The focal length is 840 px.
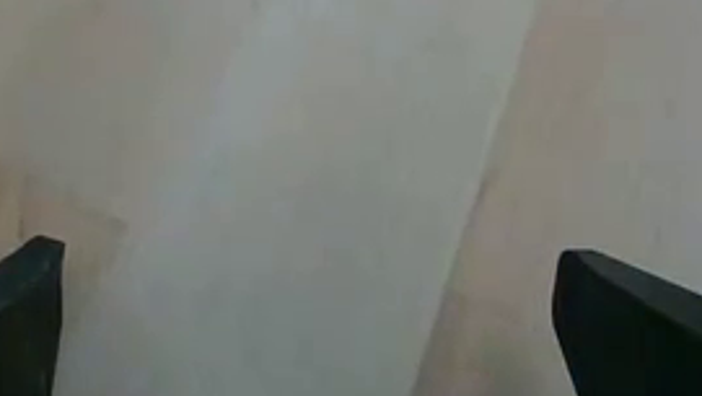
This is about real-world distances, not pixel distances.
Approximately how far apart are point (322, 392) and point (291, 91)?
0.041 metres

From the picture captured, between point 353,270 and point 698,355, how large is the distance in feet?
0.140

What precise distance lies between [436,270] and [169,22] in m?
0.051

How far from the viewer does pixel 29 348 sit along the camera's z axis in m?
0.089

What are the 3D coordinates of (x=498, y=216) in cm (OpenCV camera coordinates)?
(2.0, 0.2, 12.2)

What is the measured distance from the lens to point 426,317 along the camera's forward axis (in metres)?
0.113

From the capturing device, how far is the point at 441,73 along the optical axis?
127mm

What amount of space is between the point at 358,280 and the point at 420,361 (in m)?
0.013

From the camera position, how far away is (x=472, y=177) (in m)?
0.122

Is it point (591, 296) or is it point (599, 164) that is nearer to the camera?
point (591, 296)

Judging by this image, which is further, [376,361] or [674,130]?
[674,130]

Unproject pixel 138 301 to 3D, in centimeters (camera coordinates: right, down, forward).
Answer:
(-2.6, 1.3, 10.2)

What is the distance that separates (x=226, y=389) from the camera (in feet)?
0.333

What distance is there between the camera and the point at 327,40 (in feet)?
0.406

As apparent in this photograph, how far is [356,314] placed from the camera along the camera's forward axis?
110 millimetres

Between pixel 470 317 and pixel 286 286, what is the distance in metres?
0.025

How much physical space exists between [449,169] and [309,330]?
0.032m

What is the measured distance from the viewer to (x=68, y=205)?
0.103 m

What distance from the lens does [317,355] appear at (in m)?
0.106

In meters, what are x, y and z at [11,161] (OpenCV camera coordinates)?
(-0.044, -0.005, 0.103)
